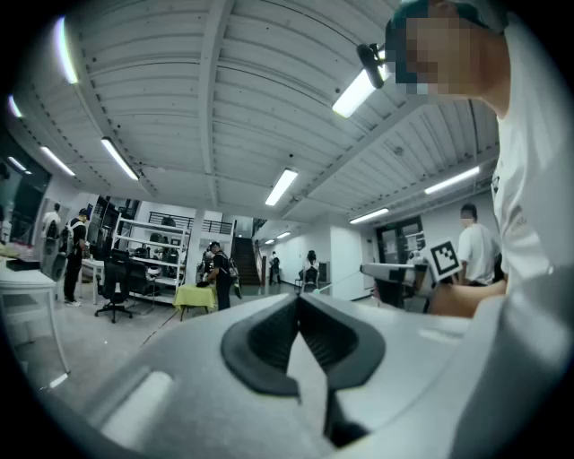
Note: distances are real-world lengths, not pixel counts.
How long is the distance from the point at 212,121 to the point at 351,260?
4.90 m

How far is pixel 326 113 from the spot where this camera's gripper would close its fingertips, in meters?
2.04

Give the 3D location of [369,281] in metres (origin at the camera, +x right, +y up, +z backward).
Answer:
(2.936, -1.965, -4.423)

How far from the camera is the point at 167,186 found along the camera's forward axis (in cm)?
275.0

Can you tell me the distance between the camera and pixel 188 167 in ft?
7.47

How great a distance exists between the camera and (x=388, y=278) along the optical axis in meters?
0.20

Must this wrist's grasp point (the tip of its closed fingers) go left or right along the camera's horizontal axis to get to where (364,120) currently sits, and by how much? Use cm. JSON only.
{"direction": "right", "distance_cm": 99.3}

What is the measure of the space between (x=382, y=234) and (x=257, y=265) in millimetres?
5060

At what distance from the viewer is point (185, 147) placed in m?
1.80

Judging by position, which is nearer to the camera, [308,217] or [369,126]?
[369,126]

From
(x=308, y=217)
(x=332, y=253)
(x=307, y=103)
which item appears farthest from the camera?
(x=308, y=217)

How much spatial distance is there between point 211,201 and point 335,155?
3.47m

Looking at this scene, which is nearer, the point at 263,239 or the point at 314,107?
the point at 314,107

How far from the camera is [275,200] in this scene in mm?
2833

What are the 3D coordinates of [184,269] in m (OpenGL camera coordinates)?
(-2.700, -1.047, -2.837)

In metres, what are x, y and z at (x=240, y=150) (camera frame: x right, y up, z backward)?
(-0.840, 1.317, -2.016)

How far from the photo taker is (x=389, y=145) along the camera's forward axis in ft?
5.62

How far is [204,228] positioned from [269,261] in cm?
305.4

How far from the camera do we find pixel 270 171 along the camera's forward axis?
2587mm

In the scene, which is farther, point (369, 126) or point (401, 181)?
point (401, 181)

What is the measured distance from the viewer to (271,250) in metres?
5.13

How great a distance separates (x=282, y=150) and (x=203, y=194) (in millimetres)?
2661

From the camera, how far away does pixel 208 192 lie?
3213 millimetres

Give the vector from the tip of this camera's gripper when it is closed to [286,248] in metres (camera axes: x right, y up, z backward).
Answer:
(-0.177, -0.770, -5.247)

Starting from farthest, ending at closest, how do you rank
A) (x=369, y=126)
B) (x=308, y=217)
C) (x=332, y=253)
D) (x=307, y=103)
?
1. (x=308, y=217)
2. (x=332, y=253)
3. (x=369, y=126)
4. (x=307, y=103)

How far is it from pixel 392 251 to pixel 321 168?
4.43 m

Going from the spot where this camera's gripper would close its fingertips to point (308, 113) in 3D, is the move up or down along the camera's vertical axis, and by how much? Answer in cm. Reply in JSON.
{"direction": "up", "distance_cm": 152.4}
